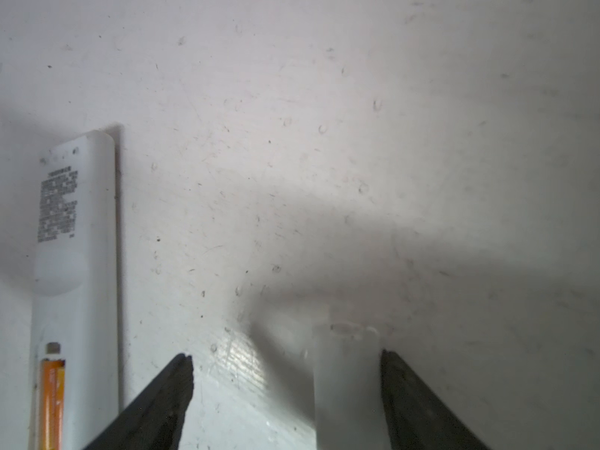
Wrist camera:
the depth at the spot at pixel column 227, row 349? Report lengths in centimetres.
approximately 11.8 centimetres

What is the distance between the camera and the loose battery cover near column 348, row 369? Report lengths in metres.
approximately 0.098 metres

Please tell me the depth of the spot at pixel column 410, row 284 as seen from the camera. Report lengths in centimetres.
approximately 10.0 centimetres

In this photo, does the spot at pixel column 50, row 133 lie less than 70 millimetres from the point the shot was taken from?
no

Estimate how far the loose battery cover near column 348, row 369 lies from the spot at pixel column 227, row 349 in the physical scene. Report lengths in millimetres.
approximately 56 millimetres

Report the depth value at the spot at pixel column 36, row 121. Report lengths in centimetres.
approximately 16.8 centimetres

